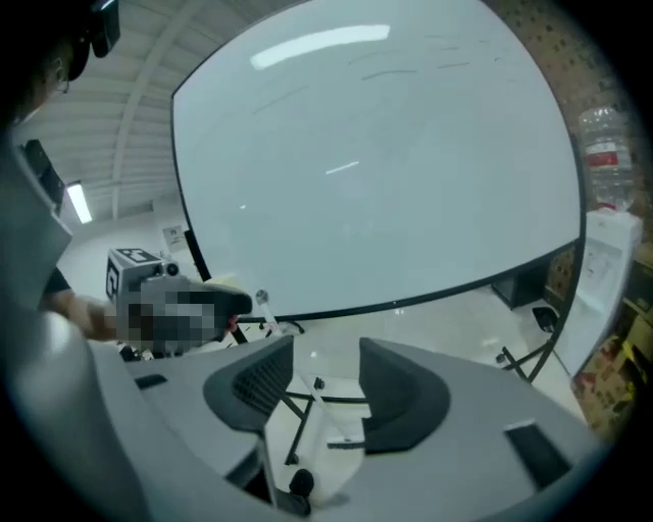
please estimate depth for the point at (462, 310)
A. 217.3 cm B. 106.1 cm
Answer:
B
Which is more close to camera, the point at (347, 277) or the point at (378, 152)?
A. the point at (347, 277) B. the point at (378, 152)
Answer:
B
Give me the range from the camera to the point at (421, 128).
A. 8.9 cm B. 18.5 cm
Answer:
B
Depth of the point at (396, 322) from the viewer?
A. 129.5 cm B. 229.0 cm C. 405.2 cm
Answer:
A
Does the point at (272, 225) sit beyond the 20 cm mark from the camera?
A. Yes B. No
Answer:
A
